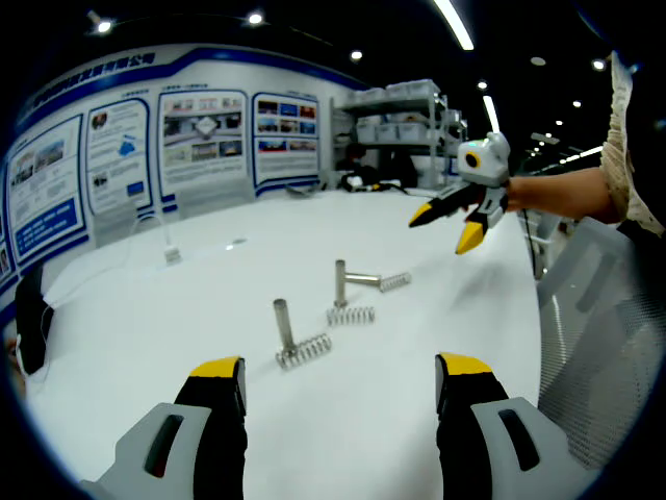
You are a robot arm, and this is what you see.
Camera distance of pixel (390,280) in cm? Leave out the unit. 31
Estimate the true distance between pixel (308,427) and pixel (295,399). Measure in cm. Leave out the unit. 3
Which is closer: pixel (355,349), pixel (295,399)? pixel (295,399)
what is distance of pixel (308,427) to the camera
Measure in cm. Leave out the unit. 12
nearer the camera? pixel (391,240) or pixel (291,150) pixel (391,240)
Find the distance between pixel (390,280) and pixel (264,382). Measure in cm. Leave out the unit. 21
Pixel (264,382) — depth in cm? Leave out the unit. 16
How far from pixel (355,349) is pixel (291,150) in cm? Leave out the unit. 258
